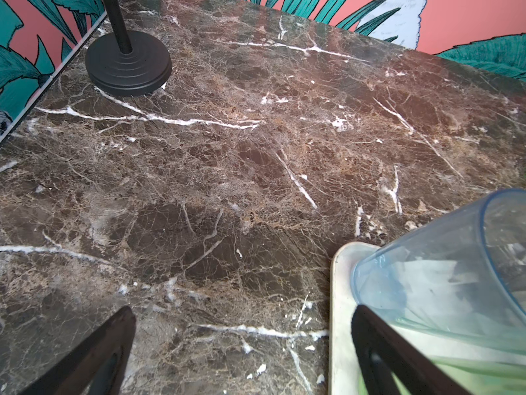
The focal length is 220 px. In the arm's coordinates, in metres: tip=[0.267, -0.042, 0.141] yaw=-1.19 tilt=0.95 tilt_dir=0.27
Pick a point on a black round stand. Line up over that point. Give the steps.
Black round stand: at (128, 59)
Going straight down, the gripper lands at: (218, 316)
Error right in the image ≈ -0.135 m
Error up in the image ≈ 0.292 m
Image right, in the arm's axes = (cos(yaw), sin(yaw)) = (cos(-1.19), sin(-1.19)) = (0.372, -0.928)
Image up, in the arm's axes = (-sin(yaw), cos(yaw)) = (0.928, 0.372)
Move = error right × image right + error up × image up = -0.135 × (0.372, -0.928) + 0.292 × (0.928, 0.372) = (0.221, 0.234) m
Target = tip + move = (0.267, -0.042) + (0.221, 0.234) = (0.488, 0.192) m
Distance to move = √(0.221² + 0.234²) = 0.322 m
Lined up already (within 0.02 m)? 0.322 ≥ 0.02, so no
